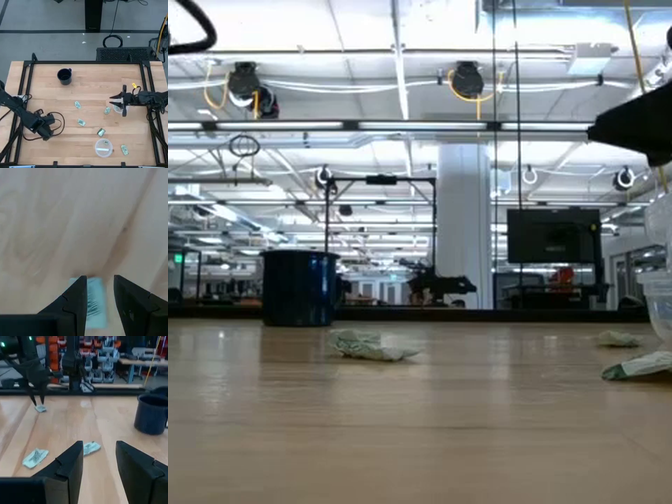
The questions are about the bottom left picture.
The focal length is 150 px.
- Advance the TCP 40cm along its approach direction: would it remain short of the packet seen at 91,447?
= No
